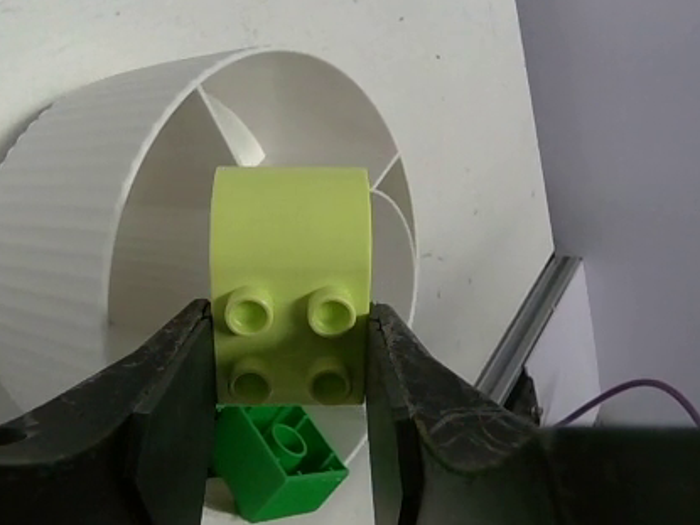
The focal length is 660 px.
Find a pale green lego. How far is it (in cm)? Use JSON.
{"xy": [289, 233], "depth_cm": 13.0}
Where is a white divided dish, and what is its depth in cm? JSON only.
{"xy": [90, 250], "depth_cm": 16.2}
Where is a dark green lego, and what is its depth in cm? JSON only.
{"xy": [282, 470], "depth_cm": 18.7}
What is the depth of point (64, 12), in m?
0.243
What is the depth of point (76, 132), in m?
0.188
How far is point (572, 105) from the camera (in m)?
0.653
